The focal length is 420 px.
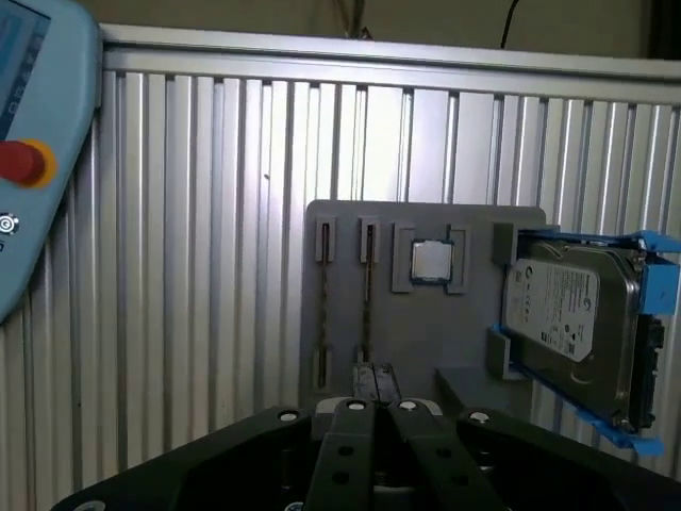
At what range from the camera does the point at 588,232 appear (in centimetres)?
37.2

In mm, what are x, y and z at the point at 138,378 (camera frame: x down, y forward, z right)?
(104, 369, -179)

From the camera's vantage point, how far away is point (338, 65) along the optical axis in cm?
35.1

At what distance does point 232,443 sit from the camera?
0.09m

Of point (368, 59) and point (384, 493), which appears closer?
point (384, 493)

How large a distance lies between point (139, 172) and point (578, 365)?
35.9 cm

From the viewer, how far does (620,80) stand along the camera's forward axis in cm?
36.0

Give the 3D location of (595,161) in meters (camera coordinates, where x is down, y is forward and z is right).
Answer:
(-0.087, 0.366, 0.223)

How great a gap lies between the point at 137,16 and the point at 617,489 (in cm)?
129.2

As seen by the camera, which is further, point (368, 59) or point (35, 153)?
point (368, 59)

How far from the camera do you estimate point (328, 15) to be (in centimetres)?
106.8

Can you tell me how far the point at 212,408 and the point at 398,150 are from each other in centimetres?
28.0

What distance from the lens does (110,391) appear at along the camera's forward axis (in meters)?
0.37

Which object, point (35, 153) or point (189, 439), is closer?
point (35, 153)

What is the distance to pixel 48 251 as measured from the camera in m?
0.36

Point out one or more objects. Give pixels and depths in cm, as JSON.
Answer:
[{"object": "ram", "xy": [367, 303], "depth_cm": 35.9}, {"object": "tray", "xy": [426, 330], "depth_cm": 36.6}]

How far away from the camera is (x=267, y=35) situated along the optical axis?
1.124 ft

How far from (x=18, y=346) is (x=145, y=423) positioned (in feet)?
0.42
